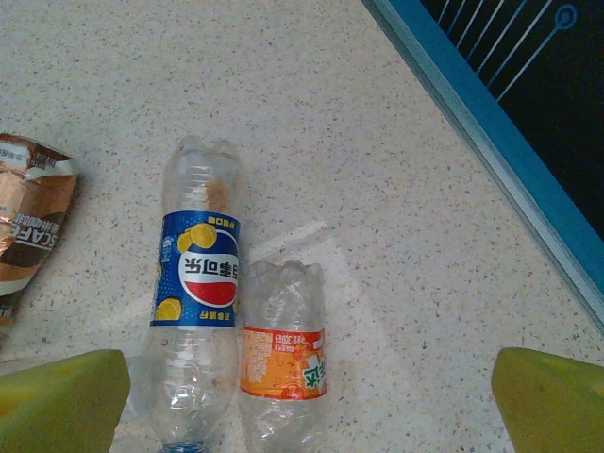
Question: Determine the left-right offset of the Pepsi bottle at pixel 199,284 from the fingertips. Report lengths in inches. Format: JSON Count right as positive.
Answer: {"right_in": -2.7}

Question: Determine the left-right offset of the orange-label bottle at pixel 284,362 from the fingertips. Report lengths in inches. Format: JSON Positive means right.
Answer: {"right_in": -0.5}

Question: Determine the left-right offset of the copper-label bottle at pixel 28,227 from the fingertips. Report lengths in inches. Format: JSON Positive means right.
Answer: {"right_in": -7.9}

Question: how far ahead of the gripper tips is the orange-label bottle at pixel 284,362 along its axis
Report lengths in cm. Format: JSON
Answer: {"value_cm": 10.0}

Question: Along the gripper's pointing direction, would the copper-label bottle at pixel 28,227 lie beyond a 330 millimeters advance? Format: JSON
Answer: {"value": false}

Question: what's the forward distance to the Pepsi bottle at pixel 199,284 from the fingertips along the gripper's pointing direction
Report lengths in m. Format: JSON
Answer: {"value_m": 0.131}

